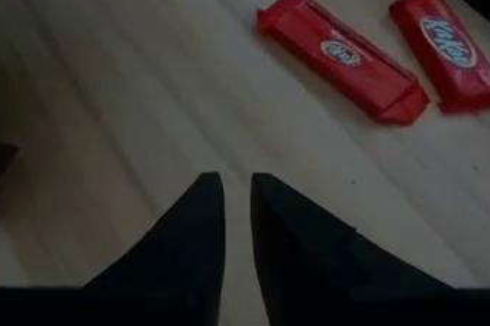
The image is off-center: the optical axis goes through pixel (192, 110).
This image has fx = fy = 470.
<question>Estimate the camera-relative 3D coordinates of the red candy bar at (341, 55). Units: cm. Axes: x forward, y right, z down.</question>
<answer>[22.8, 7.0, -2.7]</answer>
